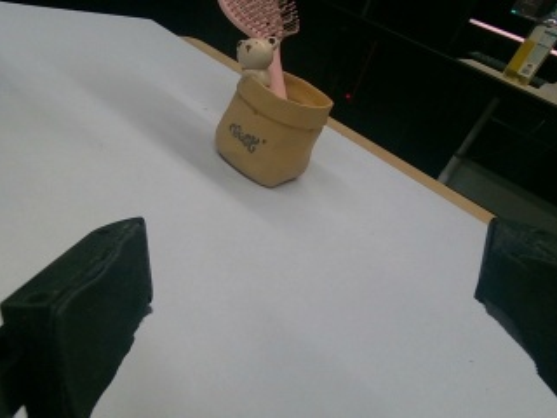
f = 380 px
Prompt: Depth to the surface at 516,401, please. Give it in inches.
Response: Somewhere near 8.5 inches.

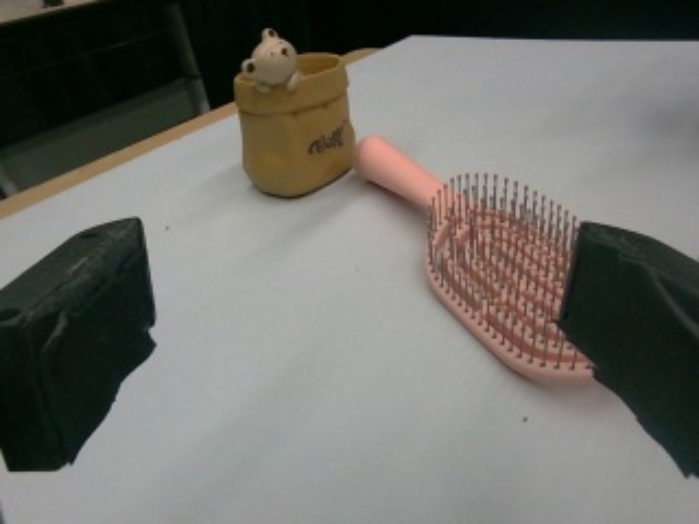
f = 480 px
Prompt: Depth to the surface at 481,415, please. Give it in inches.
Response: Somewhere near 7.0 inches.

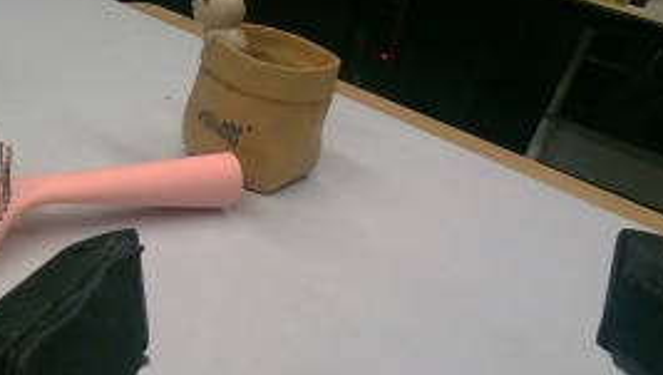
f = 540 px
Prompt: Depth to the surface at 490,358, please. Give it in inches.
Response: Somewhere near 9.2 inches.

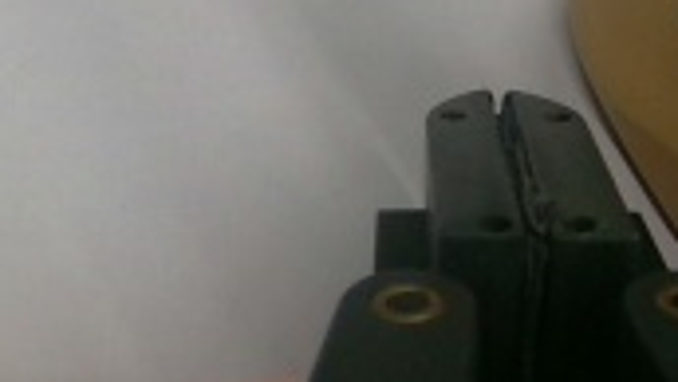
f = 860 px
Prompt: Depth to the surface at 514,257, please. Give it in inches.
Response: Somewhere near 2.8 inches.

